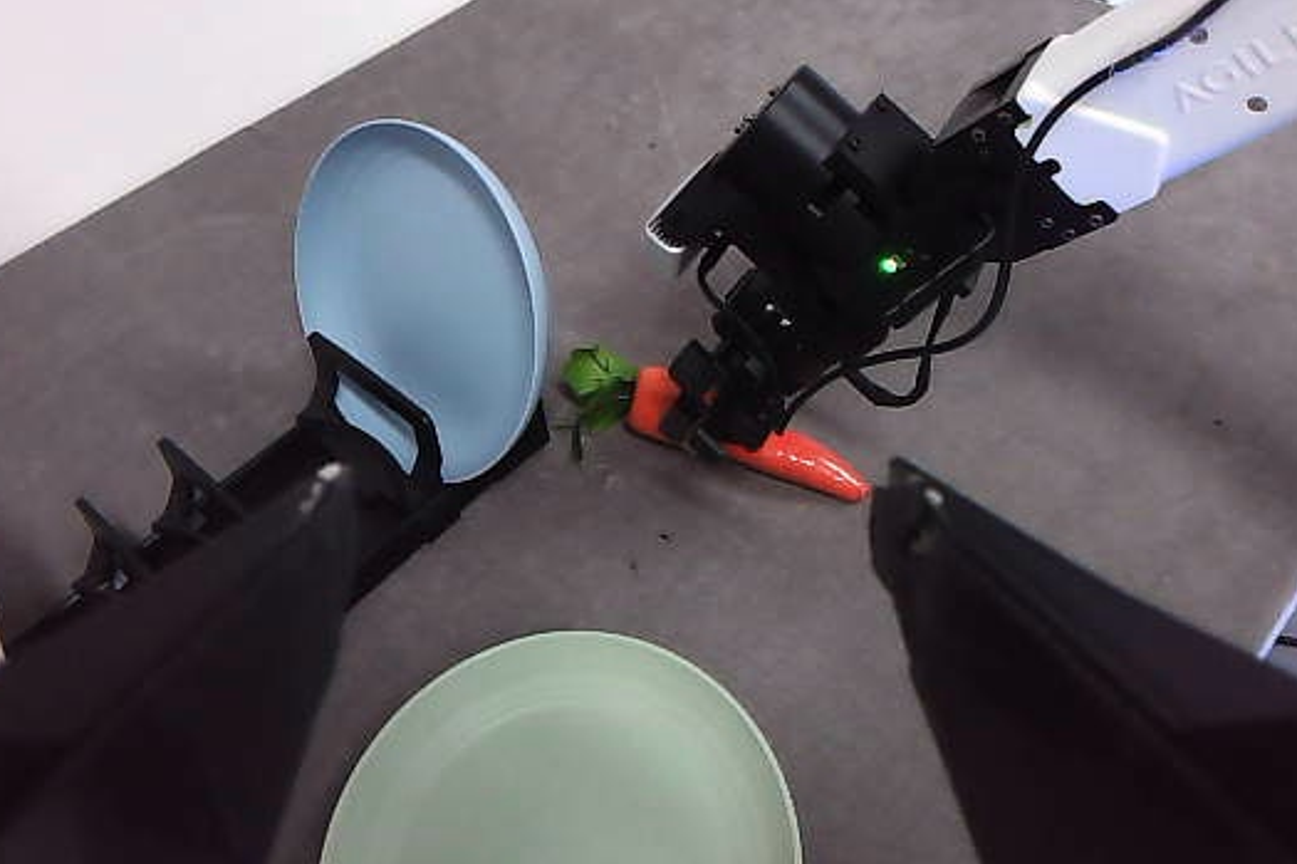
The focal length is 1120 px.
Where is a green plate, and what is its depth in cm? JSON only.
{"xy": [568, 748], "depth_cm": 51.3}
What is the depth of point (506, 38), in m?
0.965
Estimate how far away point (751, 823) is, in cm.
47.9
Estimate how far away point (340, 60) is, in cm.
95.4
